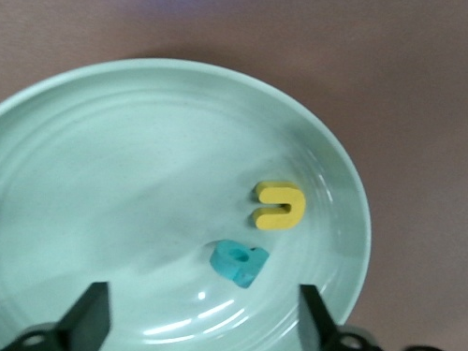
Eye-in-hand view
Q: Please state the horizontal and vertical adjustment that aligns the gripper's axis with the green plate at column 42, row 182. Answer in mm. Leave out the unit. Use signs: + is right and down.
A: [-71, -52]
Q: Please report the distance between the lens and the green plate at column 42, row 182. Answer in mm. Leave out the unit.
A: 158
